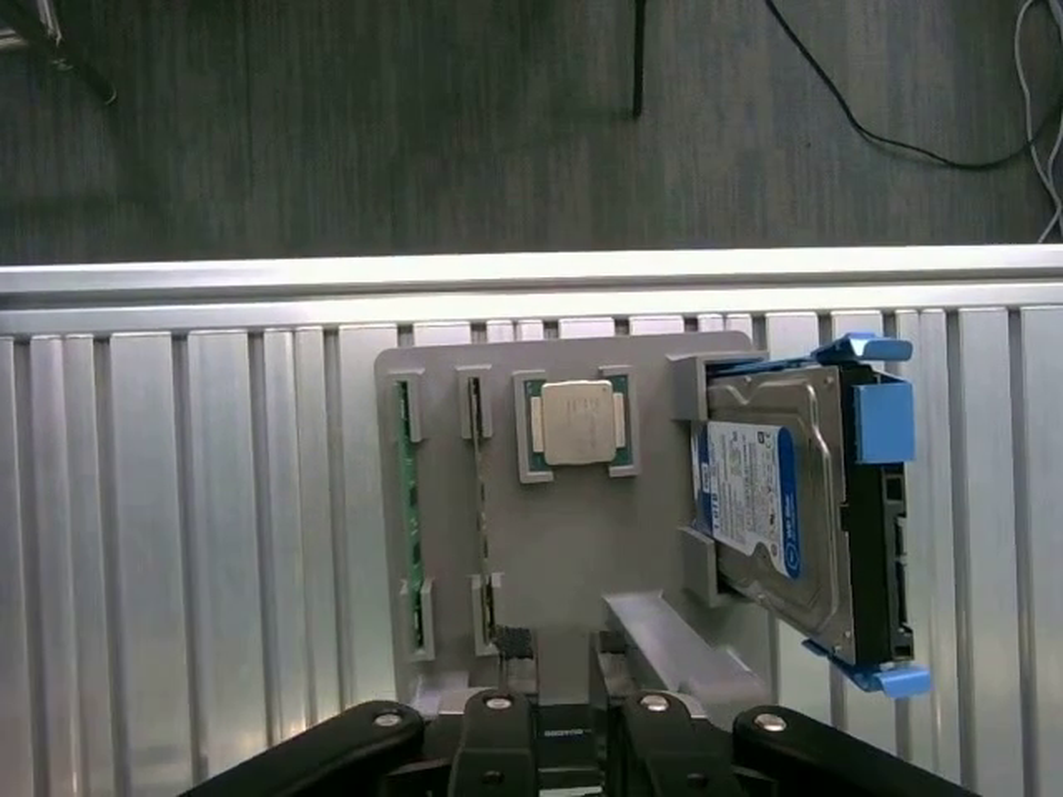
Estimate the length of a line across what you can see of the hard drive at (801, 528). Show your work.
Physical size ≈ 10.1 cm
Edges: (795, 368), (806, 635)
Size in pixels = √((806 - 795)² + (635 - 368)²) = 267 px
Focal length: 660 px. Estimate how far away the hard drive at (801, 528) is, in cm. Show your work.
Depth = focal length · physical size / size in pixels = 660 · 10.1 / 267 = 25.0 cm
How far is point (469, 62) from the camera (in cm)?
119.9
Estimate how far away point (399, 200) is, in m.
1.181
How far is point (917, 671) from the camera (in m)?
0.211
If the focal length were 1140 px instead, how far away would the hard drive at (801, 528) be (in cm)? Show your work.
Depth = focal length · physical size / size in pixels = 1140 · 10.1 / 267 = 43.1 cm
